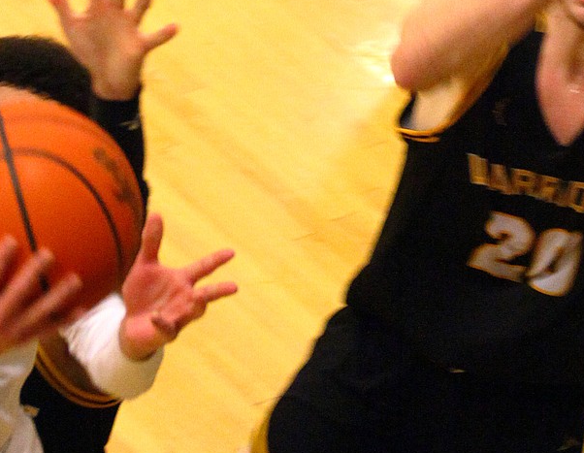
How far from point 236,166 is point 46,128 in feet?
17.3

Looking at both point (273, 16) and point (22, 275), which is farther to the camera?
point (273, 16)

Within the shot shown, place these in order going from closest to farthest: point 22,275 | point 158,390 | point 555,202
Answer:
point 22,275 < point 555,202 < point 158,390

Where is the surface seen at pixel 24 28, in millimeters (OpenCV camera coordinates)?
(-987, -731, 10975)

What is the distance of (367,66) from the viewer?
11384 mm

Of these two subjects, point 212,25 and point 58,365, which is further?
point 212,25

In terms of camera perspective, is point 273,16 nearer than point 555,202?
No

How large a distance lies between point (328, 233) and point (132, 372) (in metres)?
4.72

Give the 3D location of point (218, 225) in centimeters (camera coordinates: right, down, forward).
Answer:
(-25, 0, 1003)

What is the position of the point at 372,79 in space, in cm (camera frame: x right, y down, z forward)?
(30, -56, 1129)

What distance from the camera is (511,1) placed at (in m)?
5.58

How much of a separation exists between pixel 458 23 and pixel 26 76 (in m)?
1.09

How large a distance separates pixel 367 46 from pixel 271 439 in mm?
5126

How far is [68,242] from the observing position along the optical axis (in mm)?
4956

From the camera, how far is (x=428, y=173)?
248 inches

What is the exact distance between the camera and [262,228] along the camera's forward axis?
33.1 ft

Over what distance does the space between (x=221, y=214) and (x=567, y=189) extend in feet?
13.2

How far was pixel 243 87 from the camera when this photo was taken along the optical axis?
11.0 metres

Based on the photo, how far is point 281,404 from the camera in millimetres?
6632

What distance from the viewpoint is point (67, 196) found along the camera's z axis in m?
5.01

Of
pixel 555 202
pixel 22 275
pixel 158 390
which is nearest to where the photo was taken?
pixel 22 275

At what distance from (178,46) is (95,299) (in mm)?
6201

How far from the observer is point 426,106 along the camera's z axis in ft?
20.8
